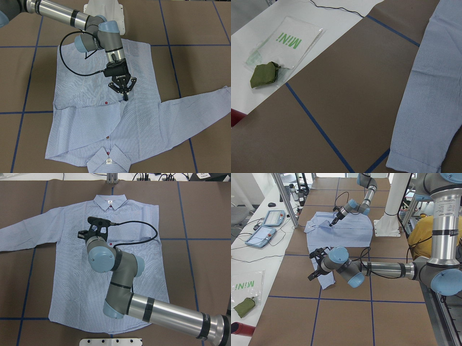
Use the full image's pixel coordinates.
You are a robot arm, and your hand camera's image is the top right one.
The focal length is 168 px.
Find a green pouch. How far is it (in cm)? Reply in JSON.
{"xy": [265, 74], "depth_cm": 73.3}
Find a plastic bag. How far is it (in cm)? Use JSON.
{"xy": [292, 40], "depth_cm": 84.9}
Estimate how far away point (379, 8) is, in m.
0.642
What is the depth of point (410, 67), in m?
0.506
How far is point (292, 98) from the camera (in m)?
0.563
